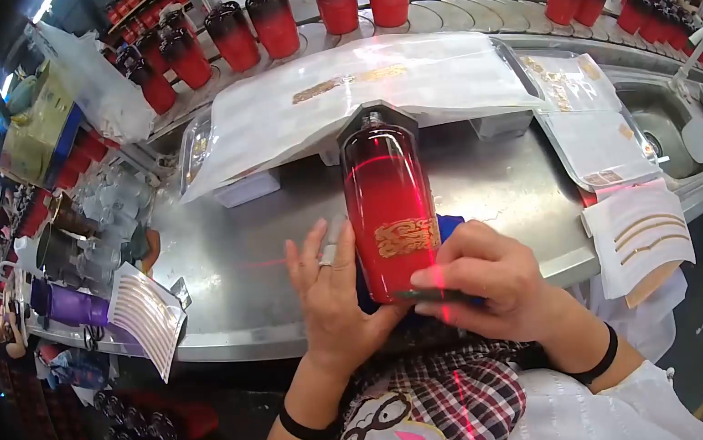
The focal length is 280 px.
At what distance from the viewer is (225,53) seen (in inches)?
19.36

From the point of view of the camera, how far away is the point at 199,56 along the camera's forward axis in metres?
0.497

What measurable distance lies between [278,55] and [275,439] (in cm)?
66.5

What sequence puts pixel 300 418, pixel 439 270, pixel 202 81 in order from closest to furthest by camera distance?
pixel 439 270, pixel 300 418, pixel 202 81

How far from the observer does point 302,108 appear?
407 mm

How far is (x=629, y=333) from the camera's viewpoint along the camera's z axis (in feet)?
1.750

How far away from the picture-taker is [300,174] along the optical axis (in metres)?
0.626

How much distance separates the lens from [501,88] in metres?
0.352

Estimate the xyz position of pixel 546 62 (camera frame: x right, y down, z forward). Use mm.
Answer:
(399, -343, 418)

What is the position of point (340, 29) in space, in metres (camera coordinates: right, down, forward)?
(-0.038, -0.398, 0.492)

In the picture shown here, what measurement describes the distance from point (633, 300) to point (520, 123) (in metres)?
0.326

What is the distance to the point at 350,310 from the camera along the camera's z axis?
23.4 cm

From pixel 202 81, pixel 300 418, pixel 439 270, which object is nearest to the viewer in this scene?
pixel 439 270

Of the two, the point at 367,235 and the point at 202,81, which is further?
the point at 202,81

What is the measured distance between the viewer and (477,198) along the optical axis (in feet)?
1.159

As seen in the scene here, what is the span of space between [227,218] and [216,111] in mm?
206

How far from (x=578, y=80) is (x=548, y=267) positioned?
44.0 cm

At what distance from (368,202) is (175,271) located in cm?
38.6

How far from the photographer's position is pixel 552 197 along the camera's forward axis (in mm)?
329

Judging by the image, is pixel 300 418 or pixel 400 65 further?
pixel 400 65

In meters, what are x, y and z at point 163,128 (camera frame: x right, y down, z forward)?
(-0.464, -0.215, 0.543)

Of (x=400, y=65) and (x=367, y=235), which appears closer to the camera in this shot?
(x=367, y=235)

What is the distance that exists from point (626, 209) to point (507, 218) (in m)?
0.224
